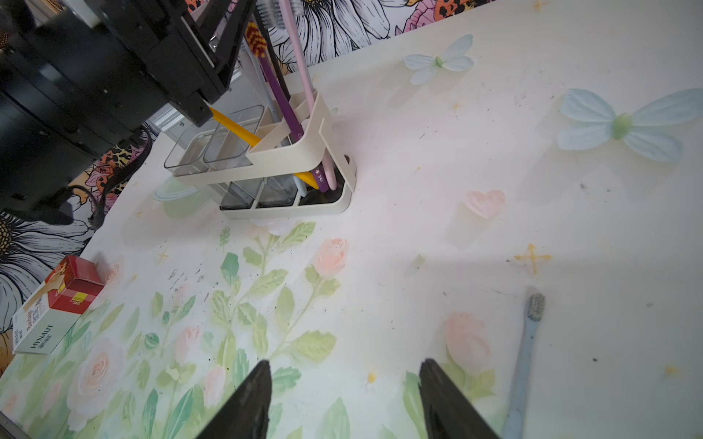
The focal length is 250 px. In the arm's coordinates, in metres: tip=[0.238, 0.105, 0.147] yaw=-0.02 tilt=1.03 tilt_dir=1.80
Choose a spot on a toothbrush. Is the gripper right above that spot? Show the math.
Toothbrush: pixel (535, 305)
Where the gripper would land: (411, 375)
Offset right in the picture ≈ 0.106 m
Offset up in the picture ≈ 0.047 m
Picture right, in the arm's axes = (cos(yaw), sin(yaw)) = (cos(-0.02), sin(-0.02)) = (1.000, -0.020)
Picture up, in the arm's axes = (-sin(yaw), cos(yaw)) = (0.020, 1.000)
Move = offset right × picture right + offset up × picture up = 0.106 × (1.000, -0.020) + 0.047 × (0.020, 1.000) = (0.107, 0.045) m
Goal = tip + move = (0.238, 0.105) + (0.107, 0.045) = (0.345, 0.150) m
Distance to move = √(0.107² + 0.045²) = 0.116 m
Lined up (within 0.02 m)? 0.116 ≥ 0.02, so no
